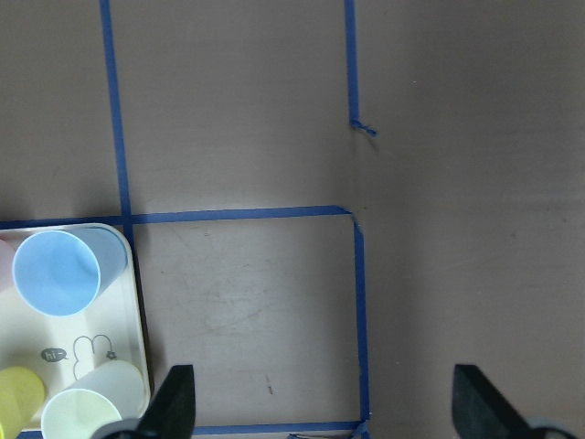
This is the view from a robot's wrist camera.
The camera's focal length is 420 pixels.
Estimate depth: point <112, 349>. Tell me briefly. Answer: Close to 46.1 centimeters.
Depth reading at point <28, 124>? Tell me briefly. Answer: 43.1 centimeters from the camera.
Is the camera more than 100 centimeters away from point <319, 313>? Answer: No.
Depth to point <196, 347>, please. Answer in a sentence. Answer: Its depth is about 46.0 centimeters.
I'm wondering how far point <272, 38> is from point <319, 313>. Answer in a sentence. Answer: I'd say 28.4 centimeters.
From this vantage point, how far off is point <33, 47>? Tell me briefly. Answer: 42.1 centimeters or so.
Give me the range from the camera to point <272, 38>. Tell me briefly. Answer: Somewhere near 41.7 centimeters.
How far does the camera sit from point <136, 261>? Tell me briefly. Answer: Close to 45.0 centimeters.
